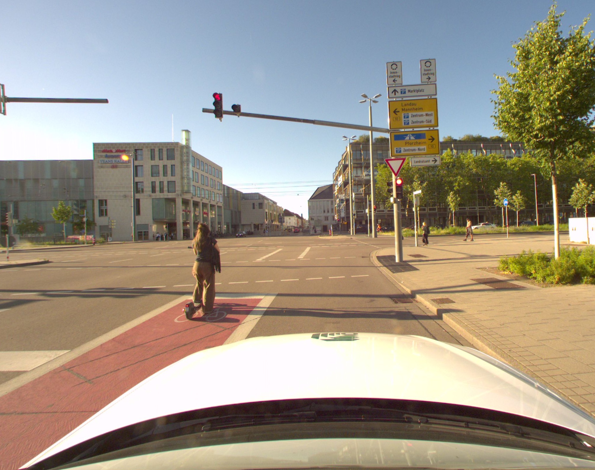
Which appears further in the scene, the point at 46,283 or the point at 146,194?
the point at 146,194

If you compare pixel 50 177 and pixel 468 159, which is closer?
pixel 468 159

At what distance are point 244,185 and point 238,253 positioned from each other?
1893 cm

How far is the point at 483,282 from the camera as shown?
620 cm

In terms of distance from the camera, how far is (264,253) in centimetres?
1672

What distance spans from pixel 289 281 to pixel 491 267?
6.15 m

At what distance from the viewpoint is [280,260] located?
1280 centimetres

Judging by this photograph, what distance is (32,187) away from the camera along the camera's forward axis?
66281 mm

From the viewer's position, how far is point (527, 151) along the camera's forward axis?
22.3 ft

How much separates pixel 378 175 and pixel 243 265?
5125 cm

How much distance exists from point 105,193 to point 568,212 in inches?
4258

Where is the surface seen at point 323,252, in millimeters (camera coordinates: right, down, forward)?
(1553, 960, 15921)

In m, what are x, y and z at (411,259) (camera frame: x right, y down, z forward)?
(4.76, 0.99, 11.28)

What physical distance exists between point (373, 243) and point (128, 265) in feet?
51.2

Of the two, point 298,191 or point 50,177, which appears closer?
point 298,191

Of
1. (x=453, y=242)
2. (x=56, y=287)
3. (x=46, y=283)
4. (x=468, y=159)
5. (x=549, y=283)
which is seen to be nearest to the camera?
(x=549, y=283)

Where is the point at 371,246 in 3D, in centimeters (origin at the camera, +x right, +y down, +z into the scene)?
(523, 77, 1926)

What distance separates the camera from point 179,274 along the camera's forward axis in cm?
986

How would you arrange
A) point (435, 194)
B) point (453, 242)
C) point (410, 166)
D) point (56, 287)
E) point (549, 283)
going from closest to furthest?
point (549, 283) → point (56, 287) → point (410, 166) → point (453, 242) → point (435, 194)

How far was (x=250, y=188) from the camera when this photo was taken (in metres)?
37.4

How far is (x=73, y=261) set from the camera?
15.7 metres

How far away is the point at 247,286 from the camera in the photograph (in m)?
7.59

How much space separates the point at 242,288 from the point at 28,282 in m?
6.76
